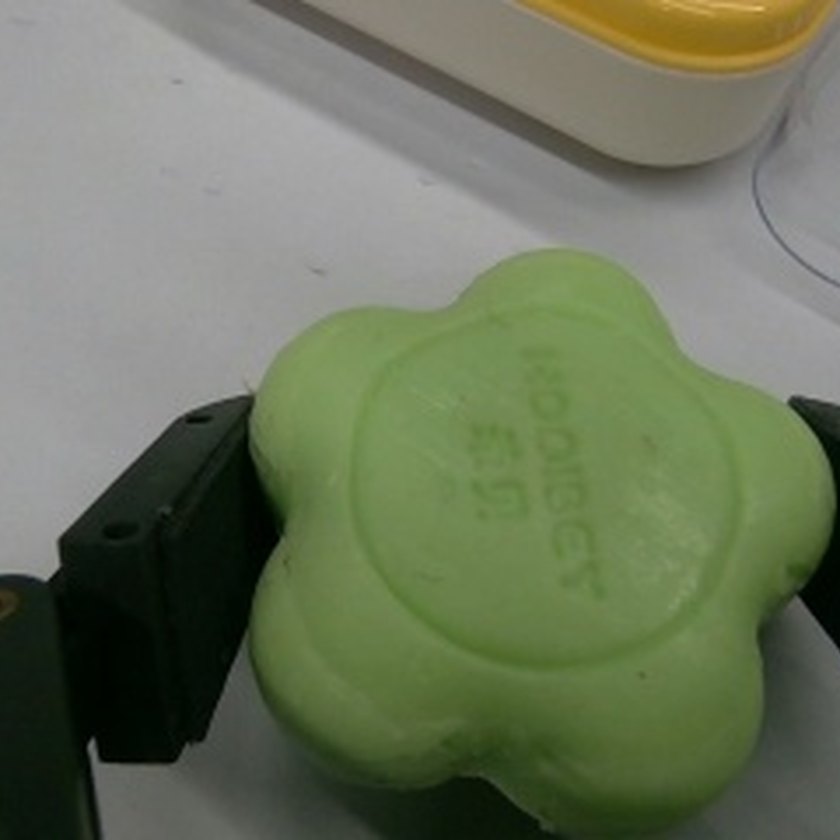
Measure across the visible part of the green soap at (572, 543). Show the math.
Actual size ≈ 5.2 cm
Endpoints: (255, 461), (784, 598)
Size in the image = √((784 − 255)² + (598 − 461)²) = 546 px
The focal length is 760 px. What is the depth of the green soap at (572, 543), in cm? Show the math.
Distance = focal length × actual size / size in the image = 760 × 5.2 / 546 = 7.2 cm
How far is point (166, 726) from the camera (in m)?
0.066
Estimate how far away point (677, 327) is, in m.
0.126
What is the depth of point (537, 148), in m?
0.142
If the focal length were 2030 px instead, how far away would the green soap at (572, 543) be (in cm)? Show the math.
Distance = focal length × actual size / size in the image = 2030 × 5.2 / 546 = 19.3 cm
